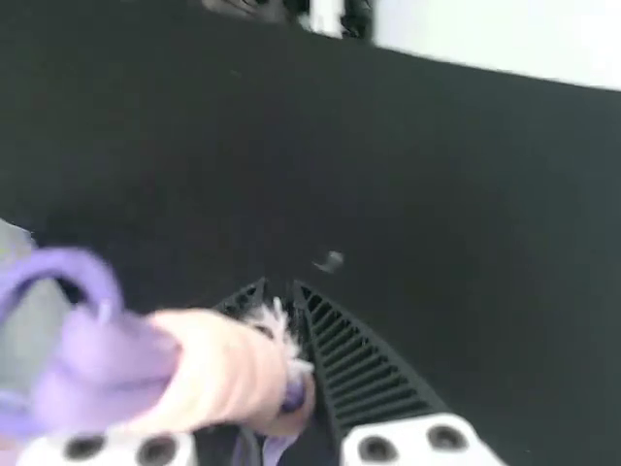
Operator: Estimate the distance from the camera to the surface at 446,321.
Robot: 302 mm
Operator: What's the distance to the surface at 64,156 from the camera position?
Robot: 268 mm
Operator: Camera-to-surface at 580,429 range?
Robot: 308 mm
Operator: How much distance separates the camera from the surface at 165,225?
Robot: 273 mm
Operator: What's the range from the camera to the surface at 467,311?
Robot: 306 mm
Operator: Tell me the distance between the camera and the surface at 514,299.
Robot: 314 mm
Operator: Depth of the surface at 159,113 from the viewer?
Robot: 287 mm
